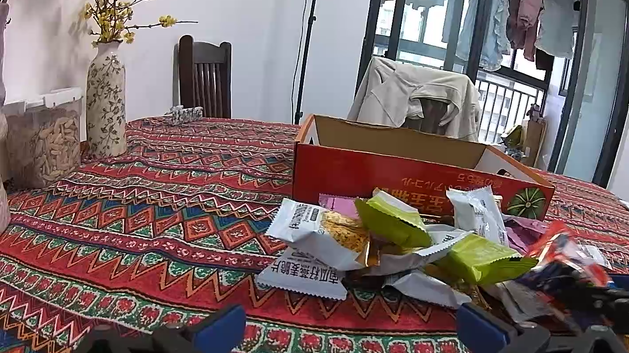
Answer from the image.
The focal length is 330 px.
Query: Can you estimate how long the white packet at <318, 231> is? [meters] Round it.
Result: 0.06
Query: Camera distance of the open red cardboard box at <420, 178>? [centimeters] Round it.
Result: 35
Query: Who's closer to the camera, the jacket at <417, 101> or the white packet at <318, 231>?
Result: white packet
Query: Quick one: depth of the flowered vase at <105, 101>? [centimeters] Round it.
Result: 38
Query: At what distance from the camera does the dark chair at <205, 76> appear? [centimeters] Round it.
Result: 97
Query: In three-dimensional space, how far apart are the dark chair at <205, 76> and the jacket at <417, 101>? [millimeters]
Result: 825
